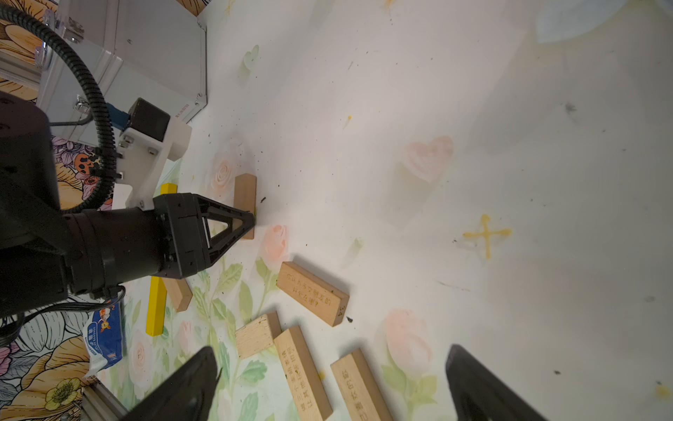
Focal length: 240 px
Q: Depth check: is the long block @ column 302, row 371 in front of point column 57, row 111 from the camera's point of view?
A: yes
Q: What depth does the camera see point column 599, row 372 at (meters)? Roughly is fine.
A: about 0.12 meters
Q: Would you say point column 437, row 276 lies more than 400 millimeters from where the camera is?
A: no
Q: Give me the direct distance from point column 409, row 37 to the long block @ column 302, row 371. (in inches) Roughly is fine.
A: about 11 inches
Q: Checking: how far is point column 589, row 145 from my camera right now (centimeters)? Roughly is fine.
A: about 14 centimeters
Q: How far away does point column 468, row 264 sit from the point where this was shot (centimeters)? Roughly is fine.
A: about 16 centimeters
